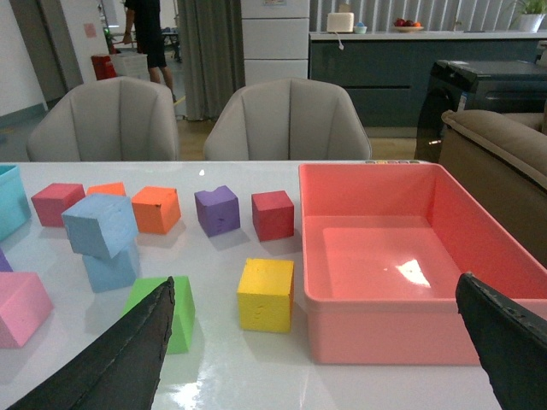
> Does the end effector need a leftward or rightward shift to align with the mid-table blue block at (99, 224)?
left
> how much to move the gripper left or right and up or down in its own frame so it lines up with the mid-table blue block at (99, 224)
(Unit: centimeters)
21.7 left and 14.8 down
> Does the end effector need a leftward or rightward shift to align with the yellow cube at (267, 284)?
left
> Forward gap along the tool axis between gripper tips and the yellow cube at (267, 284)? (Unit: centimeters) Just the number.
21.8
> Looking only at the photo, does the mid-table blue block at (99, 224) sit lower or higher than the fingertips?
higher
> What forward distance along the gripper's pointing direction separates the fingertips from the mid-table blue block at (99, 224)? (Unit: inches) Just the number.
10.4
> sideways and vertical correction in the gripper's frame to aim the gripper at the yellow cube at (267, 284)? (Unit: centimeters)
1.7 left and 19.9 down
